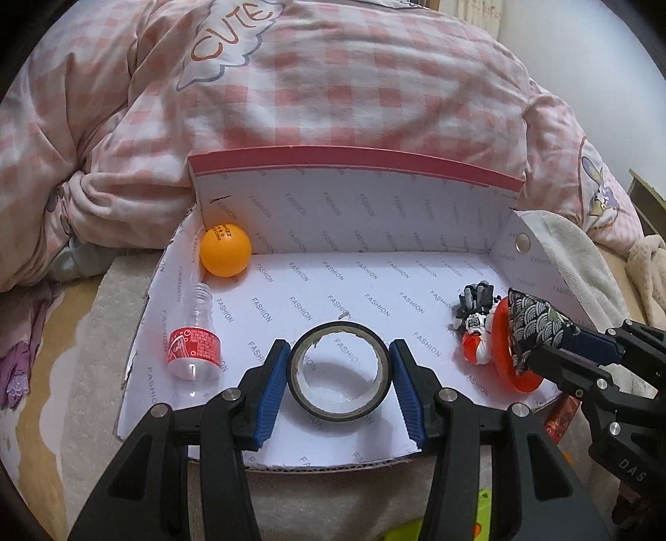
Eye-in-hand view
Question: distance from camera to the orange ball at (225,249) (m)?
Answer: 0.164

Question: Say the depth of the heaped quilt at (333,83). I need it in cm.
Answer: 14.3

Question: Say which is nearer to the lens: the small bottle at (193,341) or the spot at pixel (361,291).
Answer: small bottle at (193,341)

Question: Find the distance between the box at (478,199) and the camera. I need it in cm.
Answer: 18.8

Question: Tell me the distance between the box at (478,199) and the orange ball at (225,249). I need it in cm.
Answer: 20.4

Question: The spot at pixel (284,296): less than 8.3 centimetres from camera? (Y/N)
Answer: N

